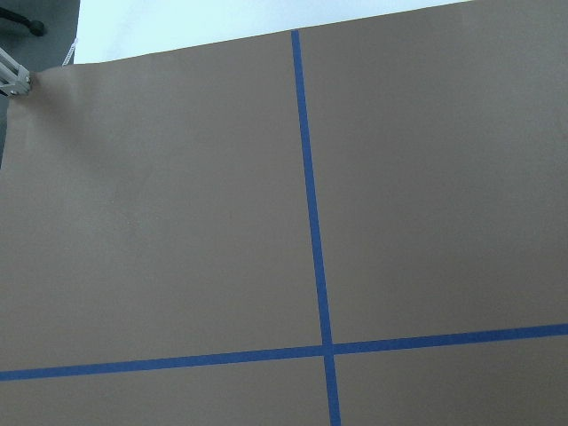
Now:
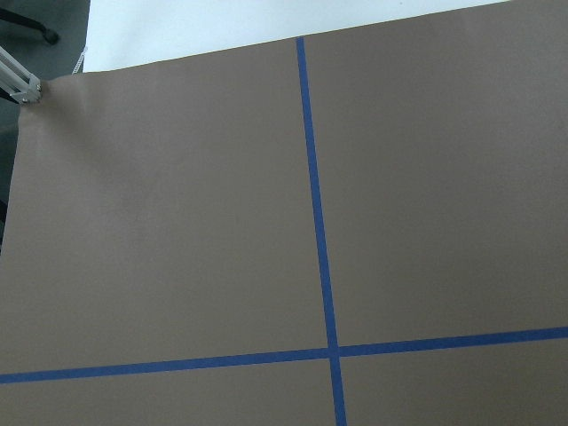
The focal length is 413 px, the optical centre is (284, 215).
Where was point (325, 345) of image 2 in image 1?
[319, 343]
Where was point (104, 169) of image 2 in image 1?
[95, 163]
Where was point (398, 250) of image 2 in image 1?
[394, 247]
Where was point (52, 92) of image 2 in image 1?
[42, 84]
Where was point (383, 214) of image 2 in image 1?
[379, 210]
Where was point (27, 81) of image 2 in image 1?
[16, 72]
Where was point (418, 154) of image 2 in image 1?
[414, 150]
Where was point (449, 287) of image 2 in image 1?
[444, 285]
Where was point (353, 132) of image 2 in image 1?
[349, 127]
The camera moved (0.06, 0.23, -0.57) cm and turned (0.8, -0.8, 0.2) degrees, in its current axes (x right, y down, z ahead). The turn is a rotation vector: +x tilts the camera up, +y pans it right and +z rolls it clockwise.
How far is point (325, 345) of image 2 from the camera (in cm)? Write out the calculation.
Match in image 1: (319, 343)
Lens distortion: small
With the camera's turn undone = (319, 343) rotated by (-0.8, 0.8, -0.2) degrees = (325, 349)
Shift in y = 349 - 345 = 4 px, too small to triangulate
Depth ≈ 42.2 cm
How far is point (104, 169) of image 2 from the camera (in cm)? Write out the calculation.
Match in image 1: (95, 163)
Lens distortion: small
With the camera's turn undone = (95, 163) rotated by (-0.8, 0.8, -0.2) degrees = (102, 170)
Shift in x = 102 - 104 = -2 px, too small to triangulate
Depth ≈ 52.8 cm
